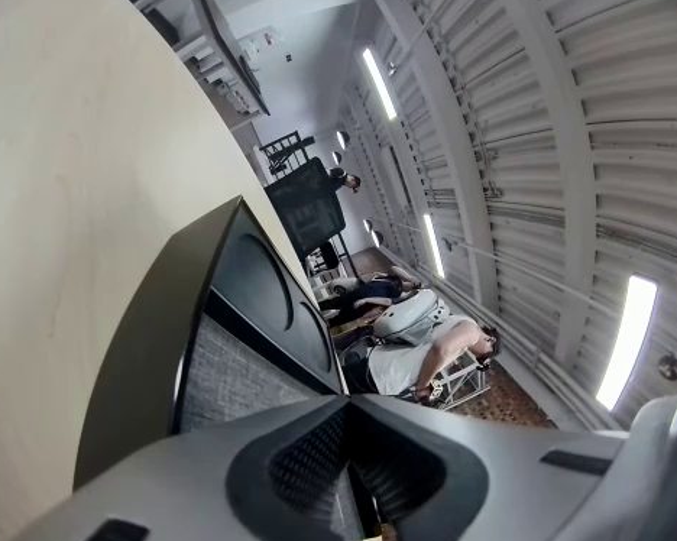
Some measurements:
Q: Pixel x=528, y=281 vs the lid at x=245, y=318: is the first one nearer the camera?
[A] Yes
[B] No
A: B
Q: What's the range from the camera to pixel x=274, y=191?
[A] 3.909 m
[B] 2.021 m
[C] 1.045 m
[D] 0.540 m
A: C
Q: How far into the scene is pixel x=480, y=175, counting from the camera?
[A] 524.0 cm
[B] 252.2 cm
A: B
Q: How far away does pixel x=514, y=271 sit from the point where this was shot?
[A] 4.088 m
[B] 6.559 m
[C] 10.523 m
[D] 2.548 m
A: D
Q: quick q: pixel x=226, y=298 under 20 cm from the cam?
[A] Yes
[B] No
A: A
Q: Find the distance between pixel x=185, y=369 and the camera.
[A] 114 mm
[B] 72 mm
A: B
